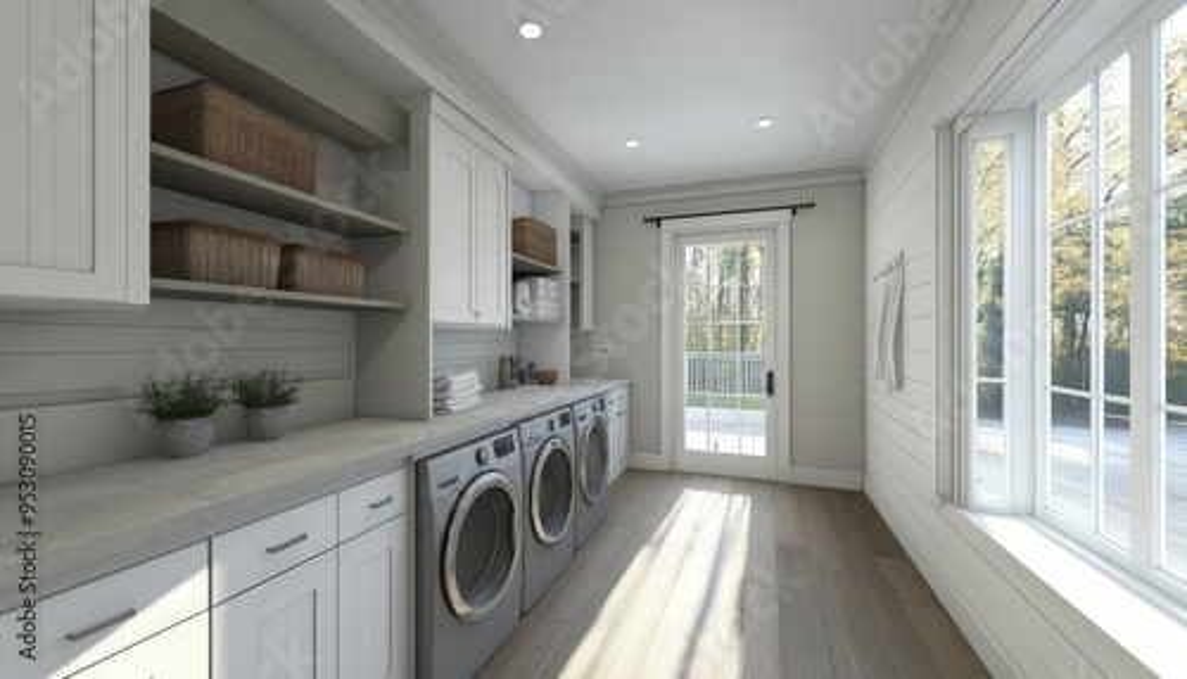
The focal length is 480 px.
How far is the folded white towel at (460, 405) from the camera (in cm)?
233.4
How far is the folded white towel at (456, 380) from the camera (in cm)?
233.4
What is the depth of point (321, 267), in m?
1.828
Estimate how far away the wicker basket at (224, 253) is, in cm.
143.3
